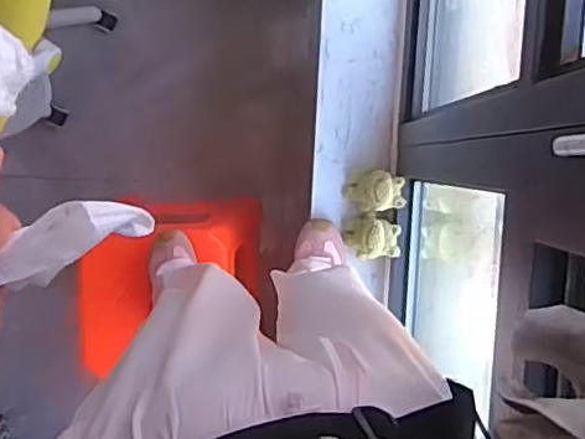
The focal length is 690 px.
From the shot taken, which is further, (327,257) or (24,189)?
(24,189)

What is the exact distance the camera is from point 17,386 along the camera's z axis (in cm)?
177.7

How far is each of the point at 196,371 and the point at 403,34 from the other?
894 mm

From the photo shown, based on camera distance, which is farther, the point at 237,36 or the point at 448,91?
the point at 237,36

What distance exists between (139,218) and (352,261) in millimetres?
912

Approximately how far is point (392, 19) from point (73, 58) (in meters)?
0.82

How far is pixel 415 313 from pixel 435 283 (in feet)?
0.21

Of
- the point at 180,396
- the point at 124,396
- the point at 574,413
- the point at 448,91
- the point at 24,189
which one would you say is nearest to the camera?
the point at 574,413

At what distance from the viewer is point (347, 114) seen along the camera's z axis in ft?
4.17

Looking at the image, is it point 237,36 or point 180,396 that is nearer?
point 180,396

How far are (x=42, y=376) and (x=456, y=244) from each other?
1.13m

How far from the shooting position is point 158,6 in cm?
170.1

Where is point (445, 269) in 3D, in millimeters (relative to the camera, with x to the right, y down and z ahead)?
(277, 91, 1271)

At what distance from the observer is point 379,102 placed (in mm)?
1266

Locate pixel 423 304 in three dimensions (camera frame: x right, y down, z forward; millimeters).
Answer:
(234, 152, 1255)

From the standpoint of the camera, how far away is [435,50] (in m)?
1.21

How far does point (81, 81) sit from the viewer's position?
1691 mm

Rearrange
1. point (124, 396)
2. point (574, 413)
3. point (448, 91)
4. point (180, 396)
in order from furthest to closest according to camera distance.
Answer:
1. point (448, 91)
2. point (124, 396)
3. point (180, 396)
4. point (574, 413)

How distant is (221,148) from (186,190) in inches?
5.89

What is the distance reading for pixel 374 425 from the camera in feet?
1.44

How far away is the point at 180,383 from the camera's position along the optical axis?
49.6cm

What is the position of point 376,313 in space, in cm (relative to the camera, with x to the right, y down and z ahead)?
(8.1, 9.1, 67.9)

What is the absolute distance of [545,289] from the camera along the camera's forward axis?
0.57 metres
